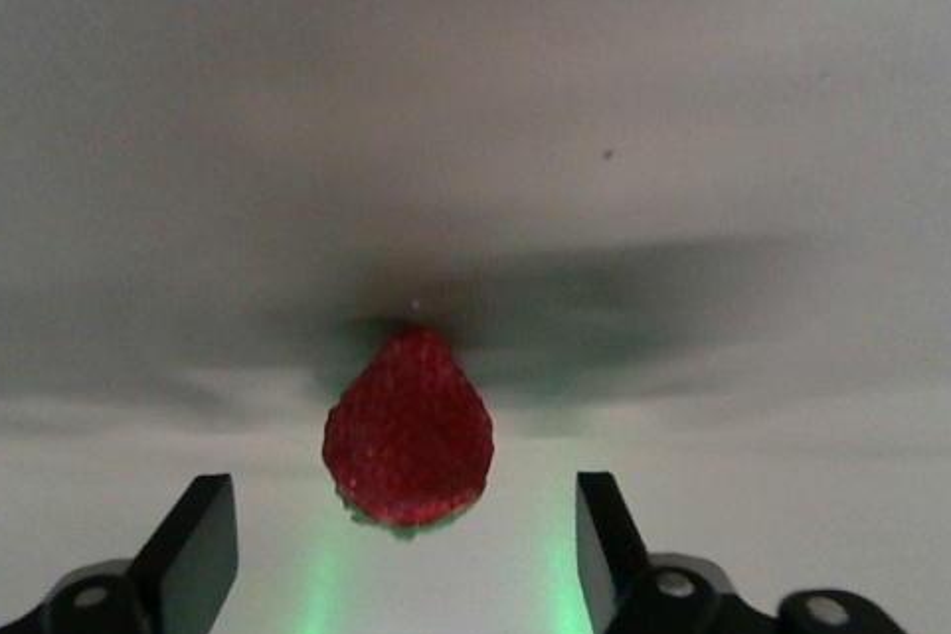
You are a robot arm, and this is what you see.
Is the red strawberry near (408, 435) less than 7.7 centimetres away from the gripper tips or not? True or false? true
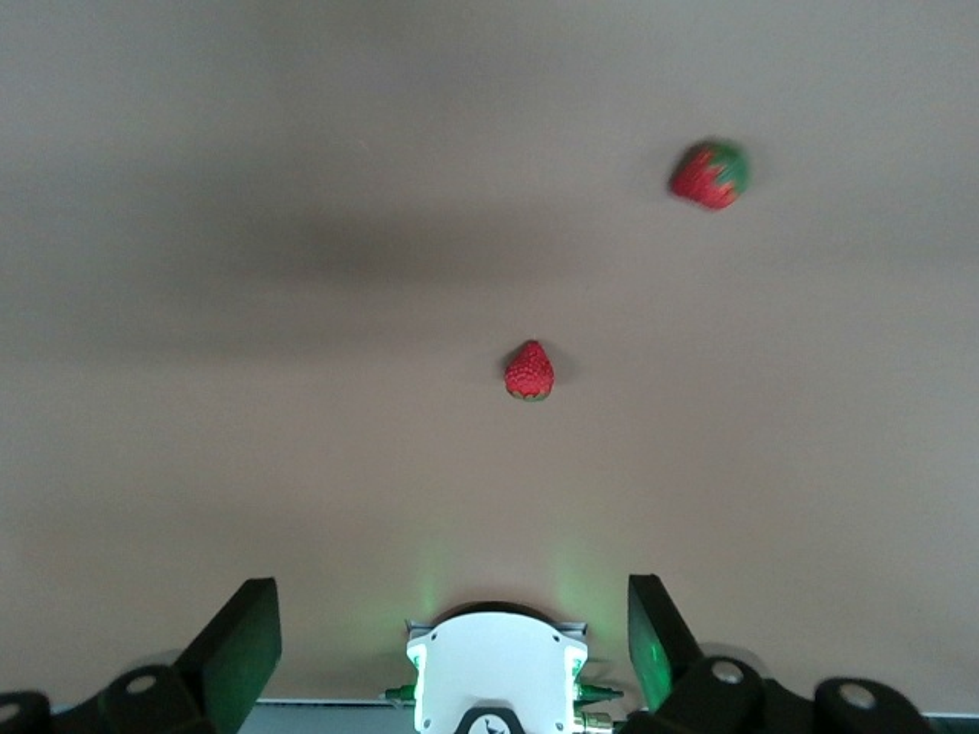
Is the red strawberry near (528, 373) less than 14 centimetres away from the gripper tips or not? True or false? false
